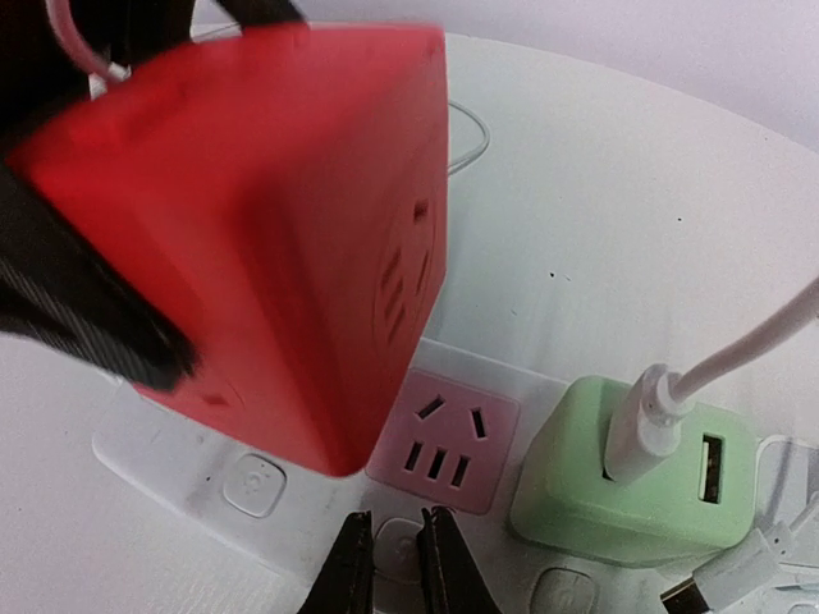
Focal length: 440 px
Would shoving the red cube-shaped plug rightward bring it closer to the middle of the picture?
yes
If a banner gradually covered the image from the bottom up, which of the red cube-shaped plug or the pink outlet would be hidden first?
the pink outlet
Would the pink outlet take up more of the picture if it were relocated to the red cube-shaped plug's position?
yes
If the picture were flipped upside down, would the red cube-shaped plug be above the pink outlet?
no
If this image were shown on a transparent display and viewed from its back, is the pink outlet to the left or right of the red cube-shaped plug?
left
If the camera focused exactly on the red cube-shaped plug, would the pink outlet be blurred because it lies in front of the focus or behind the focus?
behind the focus
